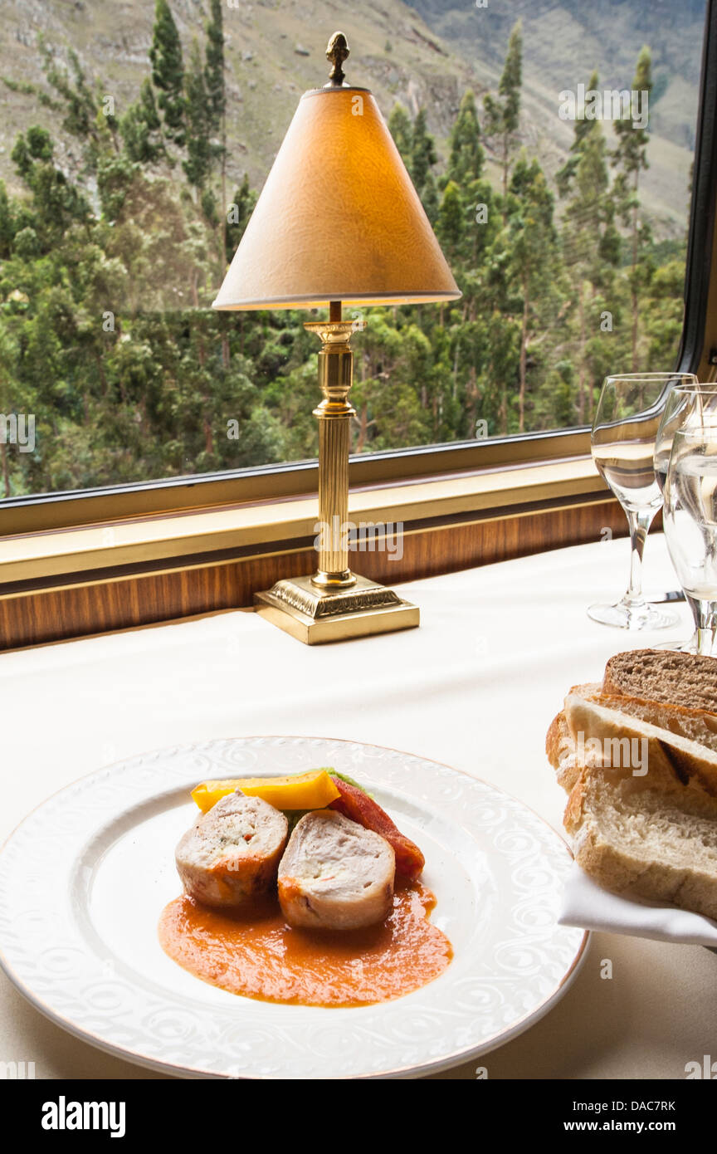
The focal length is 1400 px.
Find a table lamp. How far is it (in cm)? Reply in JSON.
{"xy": [334, 263], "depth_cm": 92.7}
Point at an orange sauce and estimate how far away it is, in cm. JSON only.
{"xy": [307, 953], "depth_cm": 62.5}
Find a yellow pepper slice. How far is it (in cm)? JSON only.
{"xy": [273, 790], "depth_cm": 68.7}
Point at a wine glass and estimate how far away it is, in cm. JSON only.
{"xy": [660, 473], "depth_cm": 96.2}
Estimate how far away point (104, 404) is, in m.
1.182
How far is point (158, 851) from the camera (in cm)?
69.6
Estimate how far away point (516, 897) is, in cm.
65.3
